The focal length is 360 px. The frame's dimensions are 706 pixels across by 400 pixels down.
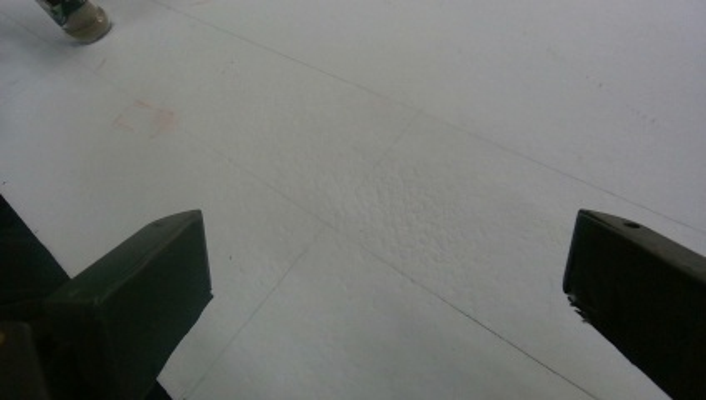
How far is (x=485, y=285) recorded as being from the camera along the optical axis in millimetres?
171

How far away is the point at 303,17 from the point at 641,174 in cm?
25.7

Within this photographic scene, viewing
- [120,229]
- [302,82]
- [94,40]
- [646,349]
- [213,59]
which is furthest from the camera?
[94,40]

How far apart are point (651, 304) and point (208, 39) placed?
33.0cm

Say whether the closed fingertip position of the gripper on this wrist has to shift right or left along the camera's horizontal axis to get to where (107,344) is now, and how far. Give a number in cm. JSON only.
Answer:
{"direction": "left", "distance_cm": 4.8}

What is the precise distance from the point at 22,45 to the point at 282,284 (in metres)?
0.363

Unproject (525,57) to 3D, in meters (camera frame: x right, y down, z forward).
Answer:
(0.116, -0.095, 0.239)

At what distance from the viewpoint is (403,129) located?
0.733 ft

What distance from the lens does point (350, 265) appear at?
186 mm

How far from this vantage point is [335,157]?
22.1 cm

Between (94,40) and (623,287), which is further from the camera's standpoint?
(94,40)

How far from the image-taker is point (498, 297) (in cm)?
16.8

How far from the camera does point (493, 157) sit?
0.205 m

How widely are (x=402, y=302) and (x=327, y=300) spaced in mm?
37

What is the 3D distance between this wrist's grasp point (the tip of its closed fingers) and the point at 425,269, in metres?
0.077

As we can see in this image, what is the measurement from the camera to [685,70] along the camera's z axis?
0.709 ft

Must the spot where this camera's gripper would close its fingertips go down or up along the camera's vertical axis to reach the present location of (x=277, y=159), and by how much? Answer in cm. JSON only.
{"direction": "up", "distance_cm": 3.4}

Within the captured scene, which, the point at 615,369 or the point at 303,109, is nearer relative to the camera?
the point at 615,369

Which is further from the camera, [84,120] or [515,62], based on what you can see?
[84,120]

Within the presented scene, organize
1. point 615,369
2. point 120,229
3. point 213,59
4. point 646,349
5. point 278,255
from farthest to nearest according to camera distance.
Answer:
point 213,59
point 120,229
point 278,255
point 615,369
point 646,349

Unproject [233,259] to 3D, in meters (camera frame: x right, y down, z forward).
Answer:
(-0.064, 0.032, 0.198)

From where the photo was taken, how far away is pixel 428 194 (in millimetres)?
199

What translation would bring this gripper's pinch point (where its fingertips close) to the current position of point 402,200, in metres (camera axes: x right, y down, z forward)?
(0.019, -0.008, 0.087)

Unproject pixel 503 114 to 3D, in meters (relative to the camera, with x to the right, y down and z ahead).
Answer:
(0.092, -0.053, 0.219)

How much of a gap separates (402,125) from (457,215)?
6.9cm

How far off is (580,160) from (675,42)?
116 mm

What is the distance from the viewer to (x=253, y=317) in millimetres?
181
